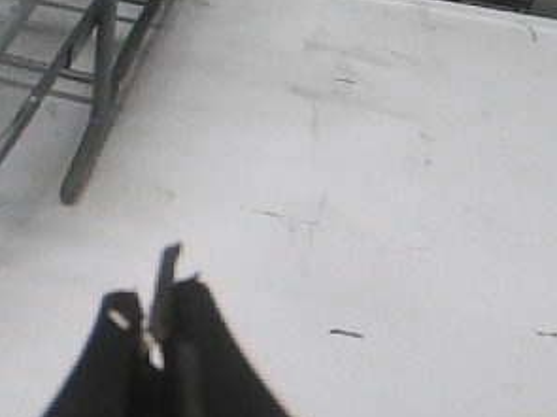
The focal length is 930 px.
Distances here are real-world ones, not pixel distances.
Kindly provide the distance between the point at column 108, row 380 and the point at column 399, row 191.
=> Around 453 millimeters.
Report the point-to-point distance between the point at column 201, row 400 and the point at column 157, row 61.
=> Around 524 millimeters.
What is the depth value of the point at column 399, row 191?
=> Around 535 millimeters.
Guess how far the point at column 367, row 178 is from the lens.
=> Around 539 millimeters.
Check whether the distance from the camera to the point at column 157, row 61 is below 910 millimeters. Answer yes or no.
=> Yes.
